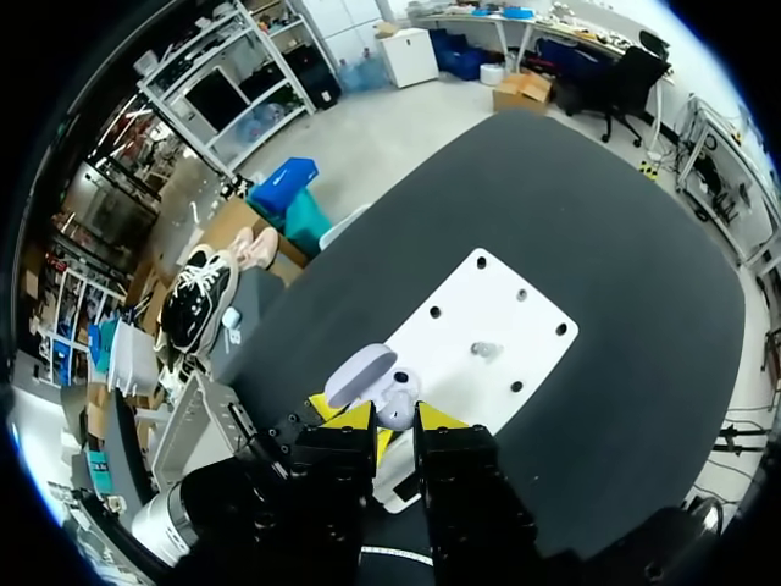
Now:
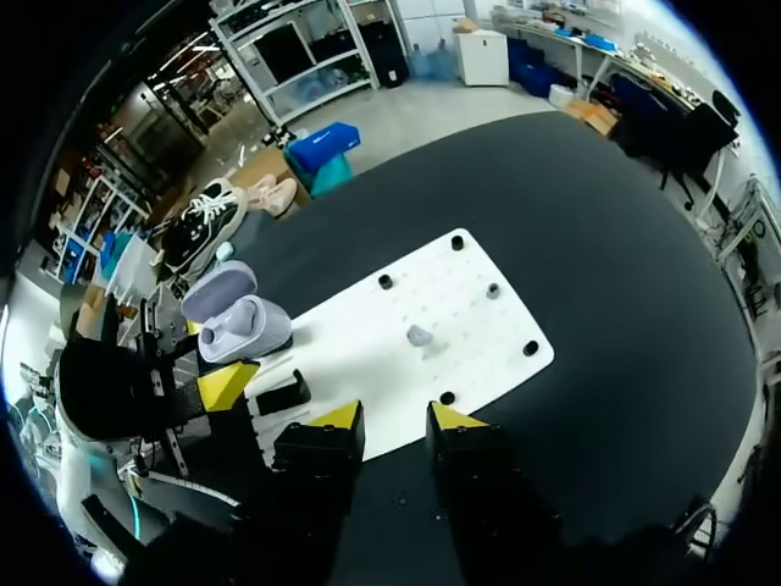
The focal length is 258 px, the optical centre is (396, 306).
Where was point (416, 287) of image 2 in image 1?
[462, 309]
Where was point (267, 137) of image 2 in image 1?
[225, 189]
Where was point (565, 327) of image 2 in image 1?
[580, 305]
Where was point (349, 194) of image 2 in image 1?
[361, 237]
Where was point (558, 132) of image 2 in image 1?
[521, 130]
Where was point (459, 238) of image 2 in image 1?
[482, 259]
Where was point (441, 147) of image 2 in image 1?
[427, 172]
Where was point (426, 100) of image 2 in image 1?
[364, 113]
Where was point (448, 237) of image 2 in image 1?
[471, 259]
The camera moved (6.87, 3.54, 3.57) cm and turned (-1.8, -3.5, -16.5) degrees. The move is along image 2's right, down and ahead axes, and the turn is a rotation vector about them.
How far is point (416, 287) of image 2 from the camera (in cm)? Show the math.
Match in image 1: (462, 309)
Lens distortion: small
With the camera's turn undone = (462, 309) rotated by (1.8, 3.5, 16.5) degrees = (476, 322)
Disparity in x = 476 - 416 = 60 px
Pixels from centre = 476 - 396 = 80 px
Depth = (focal length * move right - pixels from centre * move ahead) / disparity = (258 * 6.87 - 80 * 3.57) / 60 = (1772.46 - 285.6) / 60 = 1486.86 / 60 = 24.8 cm
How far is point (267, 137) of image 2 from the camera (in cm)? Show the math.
Match in image 1: (225, 189)
Lens distortion: too large to triangulate
Depth ~ 116.7 cm
